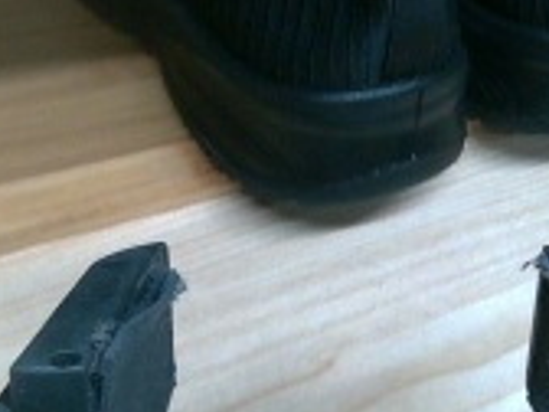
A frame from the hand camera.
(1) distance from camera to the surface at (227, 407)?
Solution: 7.5in
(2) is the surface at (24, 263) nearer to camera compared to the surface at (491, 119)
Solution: Yes
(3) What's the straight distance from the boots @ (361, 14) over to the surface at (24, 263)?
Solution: 4.9in
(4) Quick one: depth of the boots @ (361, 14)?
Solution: 7.5in
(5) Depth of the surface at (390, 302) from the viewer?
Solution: 8.6in
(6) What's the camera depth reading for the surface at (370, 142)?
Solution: 7.9in
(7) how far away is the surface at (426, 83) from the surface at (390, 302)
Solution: 2.6in
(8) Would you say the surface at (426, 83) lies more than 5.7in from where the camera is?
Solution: Yes
